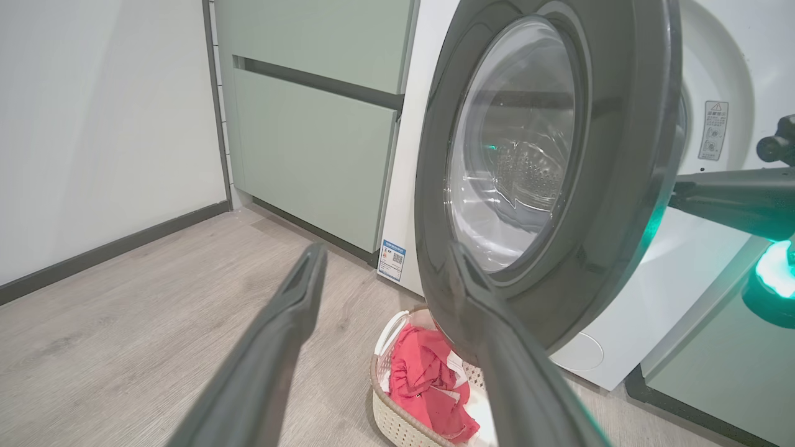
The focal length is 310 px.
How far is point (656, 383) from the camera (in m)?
0.585
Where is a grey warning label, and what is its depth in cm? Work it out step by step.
Pixel: (716, 109)
Opposite edges: (709, 159), (717, 101)
Apparent size = √((717 − 709)² + (159 − 101)²) = 59 px
True size ≈ 8.0 cm
Depth = focal length × true size ÷ apparent size = 310 × 8.0 ÷ 59 = 42.0 cm
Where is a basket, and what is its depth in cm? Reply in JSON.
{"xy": [404, 430], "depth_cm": 44.7}
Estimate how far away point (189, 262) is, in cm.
84.4
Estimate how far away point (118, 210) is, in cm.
80.6
